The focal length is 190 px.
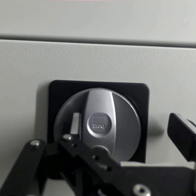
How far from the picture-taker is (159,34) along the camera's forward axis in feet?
0.55

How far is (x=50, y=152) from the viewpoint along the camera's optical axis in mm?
112

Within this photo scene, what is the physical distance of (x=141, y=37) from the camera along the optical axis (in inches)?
6.48

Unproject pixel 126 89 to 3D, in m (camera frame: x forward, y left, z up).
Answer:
(0.160, -0.024, 0.007)

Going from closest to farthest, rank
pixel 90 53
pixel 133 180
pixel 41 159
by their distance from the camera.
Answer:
pixel 133 180 → pixel 41 159 → pixel 90 53

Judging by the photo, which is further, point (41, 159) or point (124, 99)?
point (124, 99)

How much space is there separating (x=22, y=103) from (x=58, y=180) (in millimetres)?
74

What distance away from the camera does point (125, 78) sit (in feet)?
0.54

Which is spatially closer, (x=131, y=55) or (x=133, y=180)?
(x=133, y=180)

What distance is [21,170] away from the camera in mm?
86

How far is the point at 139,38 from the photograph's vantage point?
0.16m

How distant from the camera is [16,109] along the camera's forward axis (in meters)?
0.15

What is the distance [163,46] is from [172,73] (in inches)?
1.02

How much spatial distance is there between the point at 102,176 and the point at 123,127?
0.08 m

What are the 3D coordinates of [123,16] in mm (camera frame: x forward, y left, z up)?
(162, -22, 71)

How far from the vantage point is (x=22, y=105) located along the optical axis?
0.15 metres

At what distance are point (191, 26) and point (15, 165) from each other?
0.17 metres
